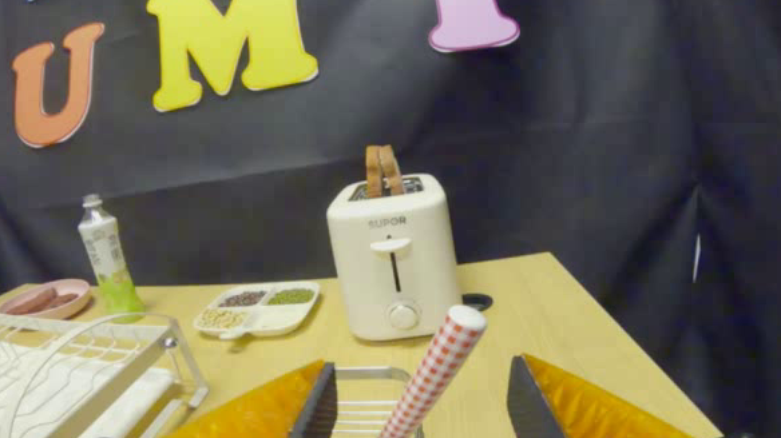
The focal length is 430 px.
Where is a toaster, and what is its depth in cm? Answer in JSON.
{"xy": [392, 242], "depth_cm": 40.6}
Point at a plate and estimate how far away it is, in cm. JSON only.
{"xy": [71, 285], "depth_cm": 61.3}
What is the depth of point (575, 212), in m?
0.768
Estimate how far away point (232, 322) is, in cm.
48.0
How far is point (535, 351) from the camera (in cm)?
38.0
